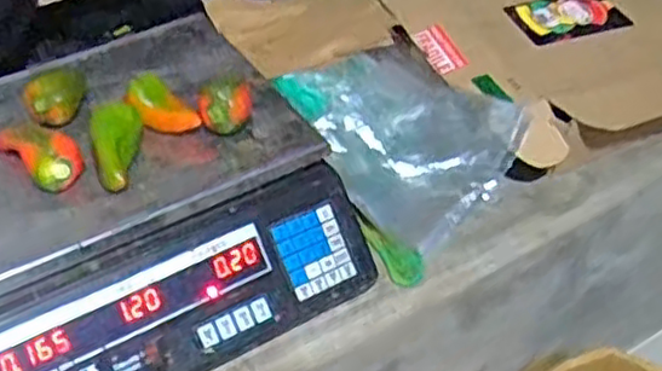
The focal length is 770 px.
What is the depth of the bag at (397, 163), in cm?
76.4
